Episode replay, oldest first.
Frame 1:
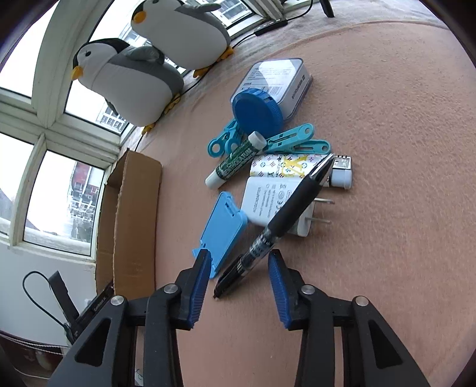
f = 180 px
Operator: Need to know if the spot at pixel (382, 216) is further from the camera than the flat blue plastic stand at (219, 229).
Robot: no
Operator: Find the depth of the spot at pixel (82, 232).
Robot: 49.8cm
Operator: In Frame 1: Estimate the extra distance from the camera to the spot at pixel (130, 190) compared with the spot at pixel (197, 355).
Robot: 6.7cm
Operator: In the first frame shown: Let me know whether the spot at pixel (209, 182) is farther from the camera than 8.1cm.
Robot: yes
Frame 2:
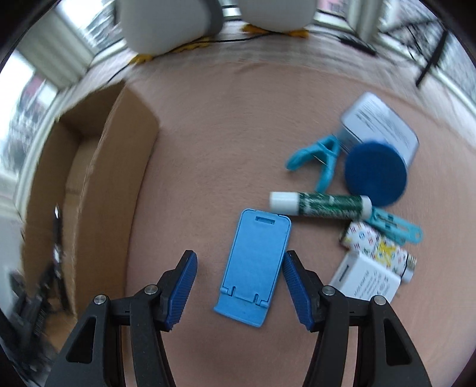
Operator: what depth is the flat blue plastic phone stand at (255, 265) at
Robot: 11.5cm
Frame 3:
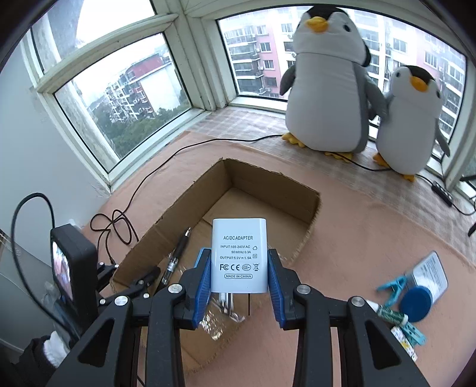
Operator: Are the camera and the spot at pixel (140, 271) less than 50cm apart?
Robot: yes
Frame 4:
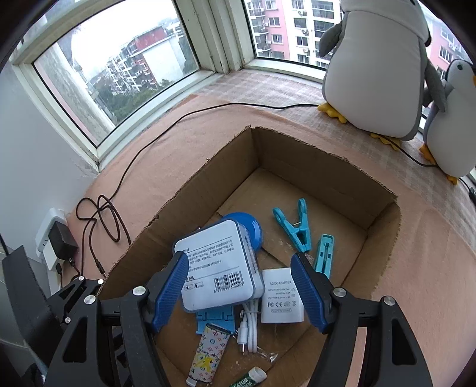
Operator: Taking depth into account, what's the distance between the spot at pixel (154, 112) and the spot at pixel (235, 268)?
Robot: 41.4cm
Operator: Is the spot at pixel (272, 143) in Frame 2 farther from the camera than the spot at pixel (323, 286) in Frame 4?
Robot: yes
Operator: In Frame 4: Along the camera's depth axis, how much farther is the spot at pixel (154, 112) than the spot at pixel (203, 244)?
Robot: 21.9cm
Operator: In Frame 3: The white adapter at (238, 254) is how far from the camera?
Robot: 10.0cm
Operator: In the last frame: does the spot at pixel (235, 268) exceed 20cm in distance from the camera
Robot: no
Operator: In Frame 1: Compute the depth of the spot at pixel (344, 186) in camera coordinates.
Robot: 10.5cm
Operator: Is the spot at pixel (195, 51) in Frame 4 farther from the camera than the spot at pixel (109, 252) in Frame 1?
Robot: yes
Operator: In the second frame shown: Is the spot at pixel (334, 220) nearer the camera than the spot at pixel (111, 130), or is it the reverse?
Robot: the spot at pixel (111, 130)
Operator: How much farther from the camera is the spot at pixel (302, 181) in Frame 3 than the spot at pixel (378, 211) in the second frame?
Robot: 19.7cm
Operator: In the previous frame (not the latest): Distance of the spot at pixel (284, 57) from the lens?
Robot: 34.4cm
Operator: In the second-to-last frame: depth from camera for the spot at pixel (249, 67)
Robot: 43.1cm
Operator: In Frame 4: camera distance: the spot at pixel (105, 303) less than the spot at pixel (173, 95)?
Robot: yes
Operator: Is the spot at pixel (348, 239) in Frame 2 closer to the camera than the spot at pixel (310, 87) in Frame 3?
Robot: yes
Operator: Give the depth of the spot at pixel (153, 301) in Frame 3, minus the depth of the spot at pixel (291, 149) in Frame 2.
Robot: -7.5cm
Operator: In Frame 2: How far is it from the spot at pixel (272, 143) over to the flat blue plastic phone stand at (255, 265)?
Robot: 9.6cm
